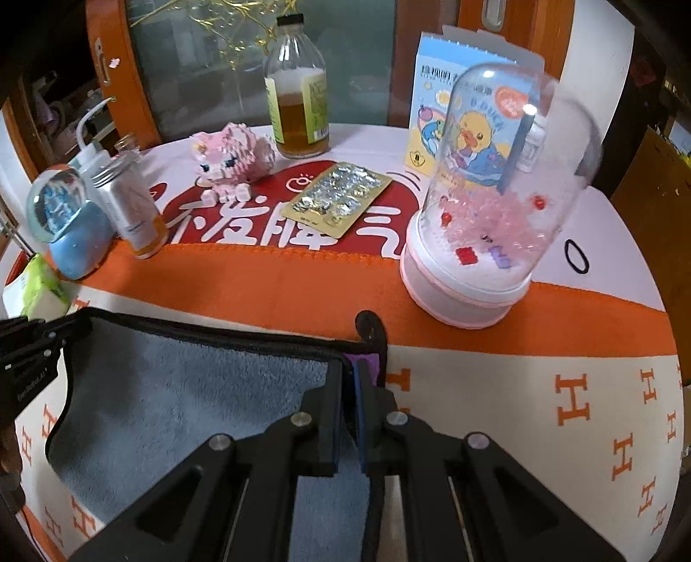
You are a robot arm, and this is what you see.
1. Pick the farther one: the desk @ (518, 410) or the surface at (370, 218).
The surface at (370, 218) is the farther one.
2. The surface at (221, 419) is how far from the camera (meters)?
The depth is 0.137 m.
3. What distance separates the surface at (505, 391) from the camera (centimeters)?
About 15.9 cm from the camera.
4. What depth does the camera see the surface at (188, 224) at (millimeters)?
It's 252 mm away.
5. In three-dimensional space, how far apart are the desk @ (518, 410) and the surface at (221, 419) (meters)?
0.203 m or so.
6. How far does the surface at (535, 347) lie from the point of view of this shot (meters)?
About 0.175 m from the camera.
